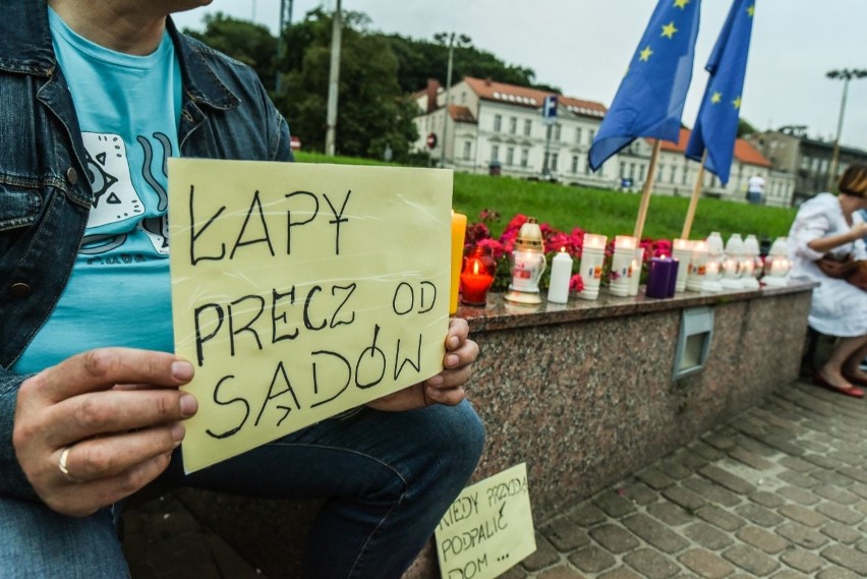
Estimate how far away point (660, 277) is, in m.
2.83
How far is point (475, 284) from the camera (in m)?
2.09
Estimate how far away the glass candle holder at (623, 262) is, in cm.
273.6
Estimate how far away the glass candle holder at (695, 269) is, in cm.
321.1
